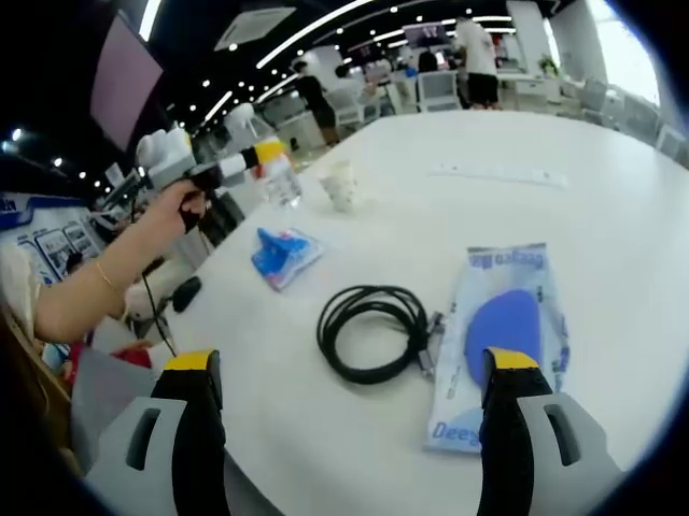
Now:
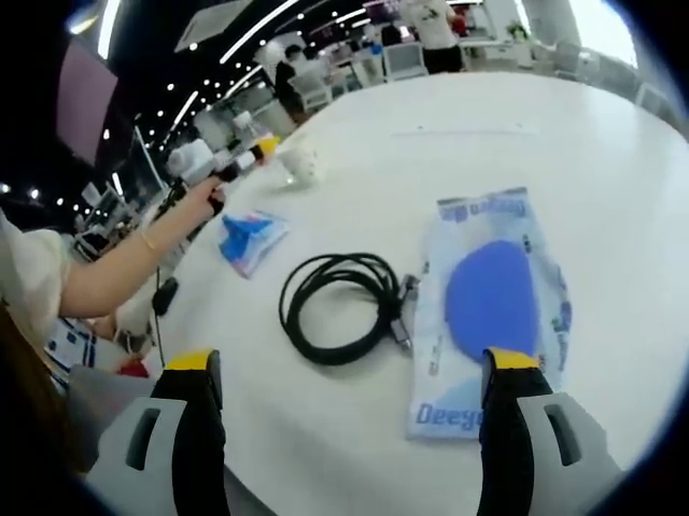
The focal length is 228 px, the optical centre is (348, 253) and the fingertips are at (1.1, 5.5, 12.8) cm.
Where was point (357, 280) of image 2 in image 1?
[392, 312]
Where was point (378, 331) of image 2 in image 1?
[406, 359]
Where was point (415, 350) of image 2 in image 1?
[436, 377]
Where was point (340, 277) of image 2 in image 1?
[376, 308]
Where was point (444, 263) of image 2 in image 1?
[468, 305]
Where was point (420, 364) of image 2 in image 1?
[440, 389]
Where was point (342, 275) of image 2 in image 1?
[378, 306]
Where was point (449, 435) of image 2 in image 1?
[458, 449]
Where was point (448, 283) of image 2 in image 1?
[470, 322]
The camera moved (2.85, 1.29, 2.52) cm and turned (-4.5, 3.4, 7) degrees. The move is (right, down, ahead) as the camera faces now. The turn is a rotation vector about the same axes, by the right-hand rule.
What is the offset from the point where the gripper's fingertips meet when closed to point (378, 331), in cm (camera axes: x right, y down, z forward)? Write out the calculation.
In image 1: (406, 359)
Lens distortion: too large to triangulate
Depth by eye ~ 16.5 cm
Right of the camera ~ 2.2 cm
Down from the camera ~ 5.9 cm
Offset = (right, down, depth) - fingertips = (2.2, 5.9, 16.5) - (1.1, 5.5, 12.8) = (1.1, 0.4, 3.7) cm
Is that point where the fingertips would close? no
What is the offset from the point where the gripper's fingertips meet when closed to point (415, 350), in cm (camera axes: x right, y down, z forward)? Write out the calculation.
In image 1: (436, 377)
Lens distortion: too large to triangulate
Depth by eye ~ 14.5 cm
Right of the camera ~ 4.6 cm
Down from the camera ~ 6.8 cm
Offset = (right, down, depth) - fingertips = (4.6, 6.8, 14.5) - (1.1, 5.5, 12.8) = (3.5, 1.3, 1.7) cm
Is that point where the fingertips would close? no
